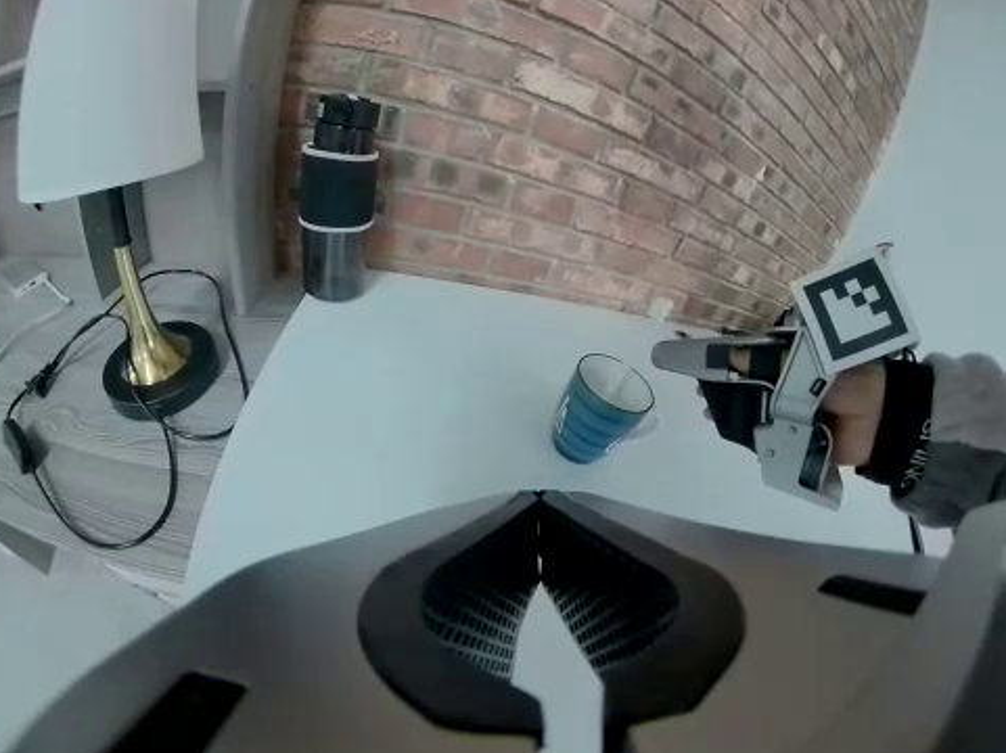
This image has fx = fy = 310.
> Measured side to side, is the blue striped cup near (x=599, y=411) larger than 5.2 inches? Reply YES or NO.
NO
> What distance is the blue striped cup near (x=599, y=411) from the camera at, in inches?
Around 9.9 inches
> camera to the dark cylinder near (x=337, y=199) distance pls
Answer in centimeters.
Around 29.6 centimeters
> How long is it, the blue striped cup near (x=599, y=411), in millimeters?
Around 106 millimeters
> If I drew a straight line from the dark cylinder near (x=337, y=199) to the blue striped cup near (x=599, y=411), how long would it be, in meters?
Around 0.346 meters
